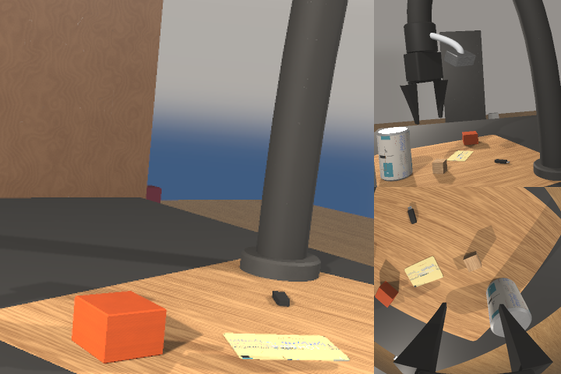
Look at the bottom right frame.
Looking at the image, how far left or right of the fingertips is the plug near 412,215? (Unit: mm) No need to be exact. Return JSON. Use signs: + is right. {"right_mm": -119}
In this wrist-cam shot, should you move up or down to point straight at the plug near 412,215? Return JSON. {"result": "up"}
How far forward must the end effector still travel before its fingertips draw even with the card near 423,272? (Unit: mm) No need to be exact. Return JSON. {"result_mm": 128}
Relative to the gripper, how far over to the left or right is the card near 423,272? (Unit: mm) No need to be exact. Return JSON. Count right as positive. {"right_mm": -108}
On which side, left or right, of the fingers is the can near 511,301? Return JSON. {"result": "right"}
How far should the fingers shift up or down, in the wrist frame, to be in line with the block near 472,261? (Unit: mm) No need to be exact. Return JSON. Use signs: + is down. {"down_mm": -27}
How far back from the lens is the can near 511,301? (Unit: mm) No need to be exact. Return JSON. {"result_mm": 196}
